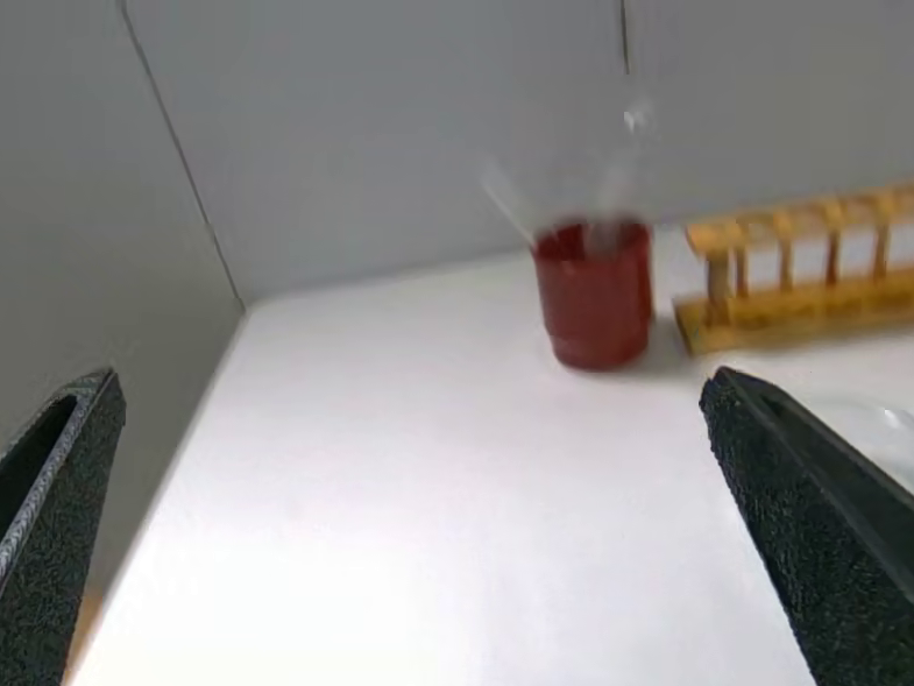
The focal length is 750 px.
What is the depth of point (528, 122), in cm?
65.4
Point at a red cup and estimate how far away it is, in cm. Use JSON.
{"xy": [593, 283], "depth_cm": 49.4}
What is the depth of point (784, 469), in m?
0.101
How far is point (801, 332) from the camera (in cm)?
49.9
